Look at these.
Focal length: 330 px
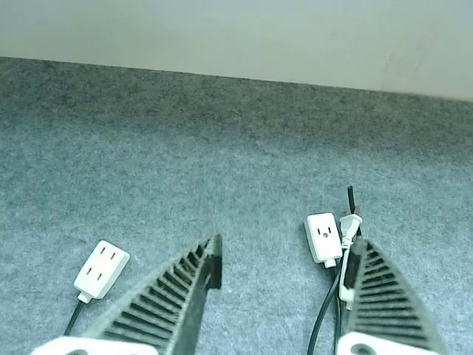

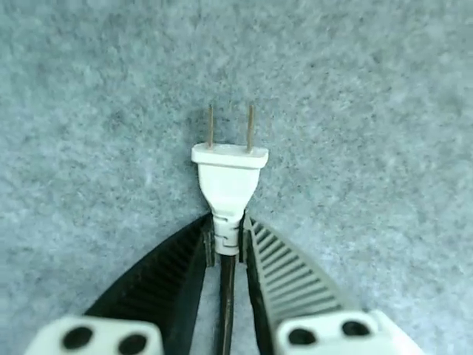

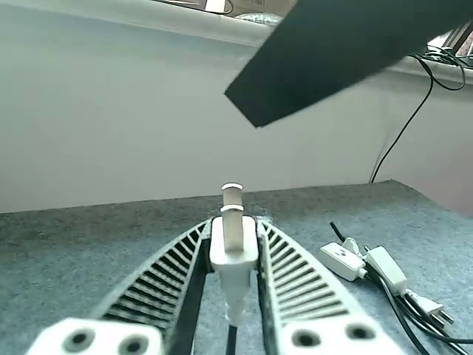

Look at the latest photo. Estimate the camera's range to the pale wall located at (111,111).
Approximately 17.1 inches.

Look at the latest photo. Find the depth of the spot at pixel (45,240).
The camera is 14.7 inches from the spot at pixel (45,240).

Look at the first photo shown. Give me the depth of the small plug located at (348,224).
Somewhere near 14.2 inches.

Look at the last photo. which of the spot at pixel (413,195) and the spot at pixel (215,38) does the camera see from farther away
My answer is the spot at pixel (413,195).

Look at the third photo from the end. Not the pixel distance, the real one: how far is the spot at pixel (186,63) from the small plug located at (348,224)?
Roughly 11.3 inches in a straight line.

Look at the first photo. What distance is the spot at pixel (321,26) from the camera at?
The depth is 15.3 inches.

